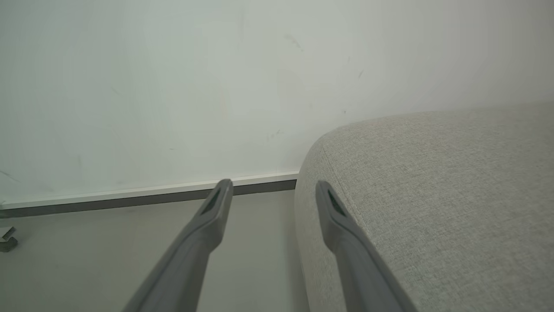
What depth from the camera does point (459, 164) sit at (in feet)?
0.65

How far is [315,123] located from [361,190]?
38.9 centimetres

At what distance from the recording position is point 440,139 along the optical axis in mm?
233

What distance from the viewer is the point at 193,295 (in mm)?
67

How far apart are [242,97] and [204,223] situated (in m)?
0.48

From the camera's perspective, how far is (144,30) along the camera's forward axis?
420mm

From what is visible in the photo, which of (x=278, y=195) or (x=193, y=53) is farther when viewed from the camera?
(x=278, y=195)

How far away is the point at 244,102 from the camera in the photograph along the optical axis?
0.53 meters

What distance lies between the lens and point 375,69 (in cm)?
49.7

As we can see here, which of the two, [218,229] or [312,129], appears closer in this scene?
[218,229]

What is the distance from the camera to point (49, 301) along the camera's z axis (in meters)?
0.46

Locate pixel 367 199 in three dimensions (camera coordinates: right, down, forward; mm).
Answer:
(89, 26, 205)

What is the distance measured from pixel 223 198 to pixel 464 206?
187 millimetres

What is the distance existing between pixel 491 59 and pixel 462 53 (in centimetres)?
8.7

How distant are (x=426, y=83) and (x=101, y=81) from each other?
782 mm

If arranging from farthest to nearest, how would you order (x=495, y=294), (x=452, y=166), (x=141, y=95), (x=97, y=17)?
(x=141, y=95), (x=97, y=17), (x=452, y=166), (x=495, y=294)

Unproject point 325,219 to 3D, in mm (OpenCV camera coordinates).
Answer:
(20, 19, 85)

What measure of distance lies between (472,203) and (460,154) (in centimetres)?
6.7

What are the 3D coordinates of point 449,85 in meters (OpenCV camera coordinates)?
(0.446, -0.224, 0.529)

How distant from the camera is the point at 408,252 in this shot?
158 millimetres

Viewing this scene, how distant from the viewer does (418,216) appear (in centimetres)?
17.2

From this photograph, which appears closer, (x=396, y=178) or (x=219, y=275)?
(x=396, y=178)

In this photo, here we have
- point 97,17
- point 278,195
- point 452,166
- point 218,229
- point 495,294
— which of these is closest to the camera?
point 218,229
